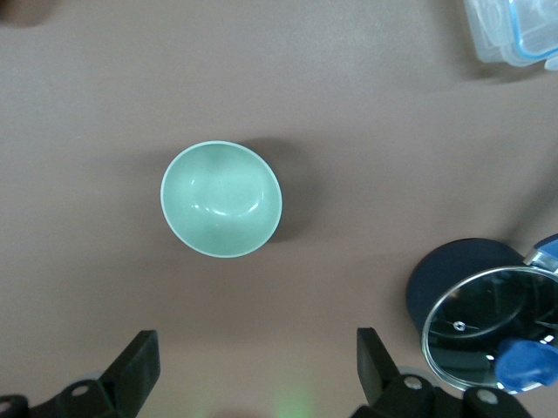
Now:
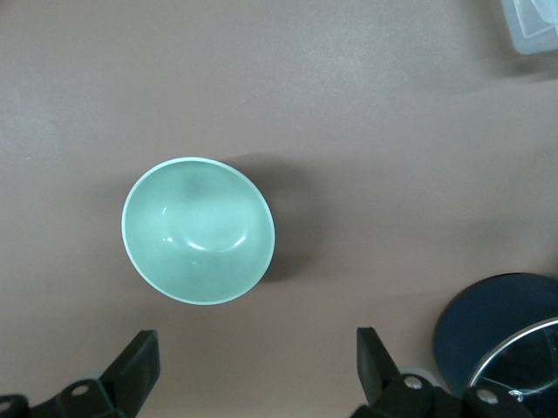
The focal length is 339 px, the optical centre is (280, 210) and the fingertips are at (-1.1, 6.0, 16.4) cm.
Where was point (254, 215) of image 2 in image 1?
[265, 188]
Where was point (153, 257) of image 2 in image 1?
[184, 219]
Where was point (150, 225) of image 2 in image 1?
[181, 194]
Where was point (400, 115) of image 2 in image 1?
[385, 108]
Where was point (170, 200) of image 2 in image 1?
[197, 174]
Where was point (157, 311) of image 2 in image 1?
[182, 263]
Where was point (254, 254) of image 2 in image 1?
[264, 219]
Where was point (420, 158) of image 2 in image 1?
[400, 143]
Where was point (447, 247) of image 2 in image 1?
[420, 216]
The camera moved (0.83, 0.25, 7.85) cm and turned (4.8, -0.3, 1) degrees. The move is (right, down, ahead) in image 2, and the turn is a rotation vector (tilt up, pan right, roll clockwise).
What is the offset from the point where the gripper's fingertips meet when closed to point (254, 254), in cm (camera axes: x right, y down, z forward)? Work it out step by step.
Match in image 1: (264, 219)
Lens distortion: small
Corrected for the turn = (264, 219) rotated by (-4.8, 0.3, -1) degrees = (266, 248)
Shift in x = 266 - 254 = 12 px
Pixels from centre = 266 - 280 = -14 px
Depth = (focal length * move right - pixels from centre * move ahead) / shift = (339 * 0.83 - (-14) * 7.85) / 12 = (281.37 - (-109.9)) / 12 = 391.27 / 12 = 32.6 cm
Right of the camera = (x - centre x) * depth / focal length = (254 - 280) * 32.6 / 339 = -2.5 cm
Down from the camera = (y - centre y) * depth / focal length = (254 - 210) * 32.6 / 339 = 4.2 cm
From the fingertips = (right, down, depth) - fingertips = (-2.5, 4.2, 32.6) - (-1.1, 6.0, 16.4) = (-1.4, -1.8, 16.2) cm
Between the fingers? no
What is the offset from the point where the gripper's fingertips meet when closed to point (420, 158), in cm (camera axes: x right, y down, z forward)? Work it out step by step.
Match in image 1: (400, 143)
Lens distortion: small
Corrected for the turn = (400, 143) rotated by (-4.8, 0.3, -1) degrees = (399, 170)
Shift in x = 399 - 420 = -21 px
Pixels from centre = 399 - 280 = 119 px
Depth = (focal length * move right - pixels from centre * move ahead) / shift = (339 * 0.83 - 119 * 7.85) / (-21) = (281.37 - 934.15) / (-21) = -652.78 / (-21) = 31.1 cm
Right of the camera = (x - centre x) * depth / focal length = (420 - 280) * 31.1 / 339 = 12.8 cm
Down from the camera = (y - centre y) * depth / focal length = (158 - 210) * 31.1 / 339 = -4.8 cm
From the fingertips = (right, down, depth) - fingertips = (12.8, -4.8, 31.1) - (-1.1, 6.0, 16.4) = (13.9, -10.8, 14.7) cm
Between the fingers? no
